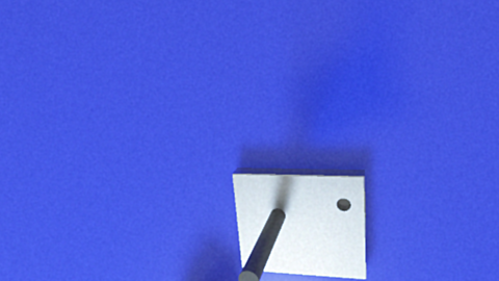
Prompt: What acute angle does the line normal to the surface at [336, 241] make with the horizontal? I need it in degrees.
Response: 90

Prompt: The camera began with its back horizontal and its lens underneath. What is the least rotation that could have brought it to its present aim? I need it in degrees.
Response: 25

